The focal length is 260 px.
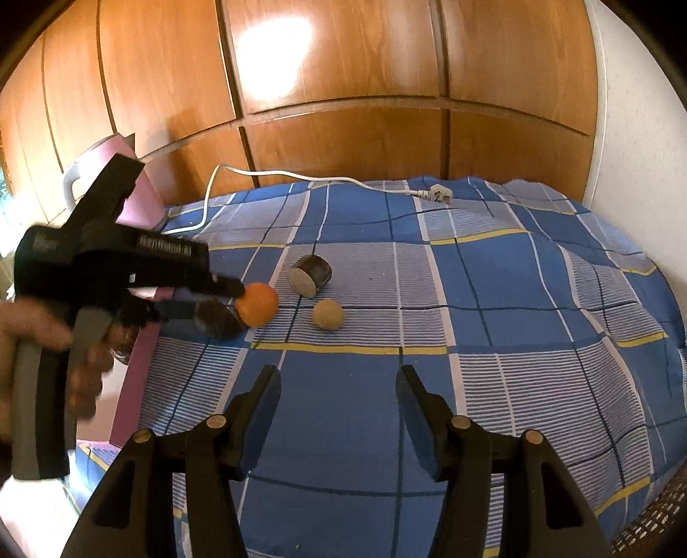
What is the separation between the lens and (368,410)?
0.164 metres

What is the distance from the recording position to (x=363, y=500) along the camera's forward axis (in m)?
0.117

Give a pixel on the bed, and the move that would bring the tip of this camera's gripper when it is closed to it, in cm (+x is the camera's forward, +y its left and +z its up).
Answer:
(494,309), offset (8.5, -14.3, 2.7)

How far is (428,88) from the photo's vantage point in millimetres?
332

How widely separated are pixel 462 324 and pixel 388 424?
10.7 cm

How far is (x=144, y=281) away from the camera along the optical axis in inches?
4.50

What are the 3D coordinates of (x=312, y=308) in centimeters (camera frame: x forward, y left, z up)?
(24.3, 2.3, -0.8)

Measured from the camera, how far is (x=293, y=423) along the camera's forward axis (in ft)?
0.531

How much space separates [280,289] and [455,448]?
229mm

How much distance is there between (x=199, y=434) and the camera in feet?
0.215

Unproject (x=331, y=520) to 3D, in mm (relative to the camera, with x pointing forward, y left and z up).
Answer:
(109, 4, -123)

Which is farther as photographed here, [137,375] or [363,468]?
[137,375]

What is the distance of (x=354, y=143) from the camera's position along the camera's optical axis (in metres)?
0.427

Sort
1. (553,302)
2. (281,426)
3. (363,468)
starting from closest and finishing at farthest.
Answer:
1. (363,468)
2. (281,426)
3. (553,302)

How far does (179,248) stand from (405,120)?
445 mm

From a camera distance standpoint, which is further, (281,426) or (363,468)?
(281,426)

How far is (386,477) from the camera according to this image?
126 mm

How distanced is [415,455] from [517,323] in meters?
0.150
